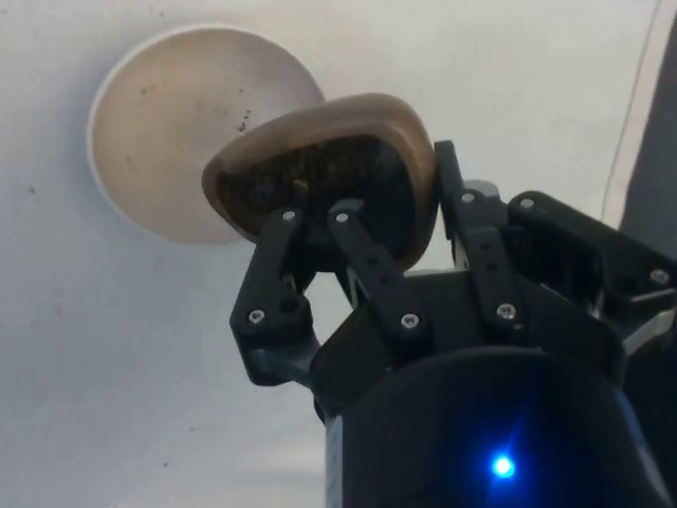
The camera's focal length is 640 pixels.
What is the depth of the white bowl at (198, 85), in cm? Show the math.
Actual size ≈ 11.1 cm
Edge pixels: (132, 222), (249, 32)
Apparent size = sqrt((249 - 132)^2 + (222 - 32)^2) = 223 px
Depth = focal length * actual size / apparent size = 640 * 11.1 / 223 = 31.9 cm
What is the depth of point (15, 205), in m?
0.364
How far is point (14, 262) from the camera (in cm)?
38.4
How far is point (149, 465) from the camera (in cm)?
52.6
